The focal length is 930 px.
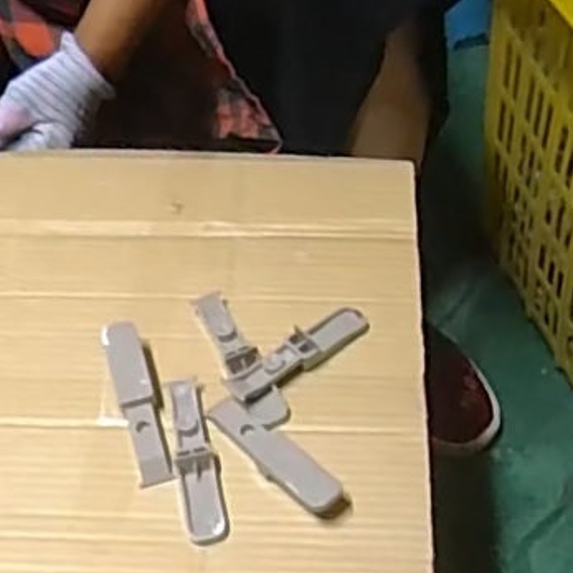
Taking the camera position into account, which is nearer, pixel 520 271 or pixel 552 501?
pixel 552 501

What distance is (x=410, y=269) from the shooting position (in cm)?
60.6

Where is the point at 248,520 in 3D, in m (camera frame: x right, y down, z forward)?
(-0.020, 0.125, 0.488)

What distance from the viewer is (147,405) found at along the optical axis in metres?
0.524

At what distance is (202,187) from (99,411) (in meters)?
0.194

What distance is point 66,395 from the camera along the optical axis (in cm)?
54.3

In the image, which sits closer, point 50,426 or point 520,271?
point 50,426

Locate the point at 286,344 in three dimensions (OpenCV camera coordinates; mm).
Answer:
(0, 34, 547)

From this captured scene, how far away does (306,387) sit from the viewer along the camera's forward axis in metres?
0.542

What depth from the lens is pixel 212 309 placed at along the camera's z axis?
1.883 feet

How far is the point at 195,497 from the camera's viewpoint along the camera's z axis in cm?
49.4

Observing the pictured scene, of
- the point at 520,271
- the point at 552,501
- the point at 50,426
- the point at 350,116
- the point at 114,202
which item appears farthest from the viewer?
the point at 520,271

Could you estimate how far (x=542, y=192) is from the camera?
82.6cm

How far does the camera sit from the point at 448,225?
0.992 meters

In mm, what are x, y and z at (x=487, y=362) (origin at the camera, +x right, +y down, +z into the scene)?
(201, 76, 921)

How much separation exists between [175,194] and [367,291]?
0.155 meters

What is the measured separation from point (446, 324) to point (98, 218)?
1.457 ft

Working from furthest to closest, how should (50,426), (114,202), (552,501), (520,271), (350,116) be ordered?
(520,271) > (552,501) > (350,116) > (114,202) > (50,426)

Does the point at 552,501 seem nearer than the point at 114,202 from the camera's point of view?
No

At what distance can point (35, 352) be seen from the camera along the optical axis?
56.7 cm

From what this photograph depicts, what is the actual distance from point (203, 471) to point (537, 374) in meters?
0.510

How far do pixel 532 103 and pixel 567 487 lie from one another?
0.340m

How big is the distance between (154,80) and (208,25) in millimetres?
130
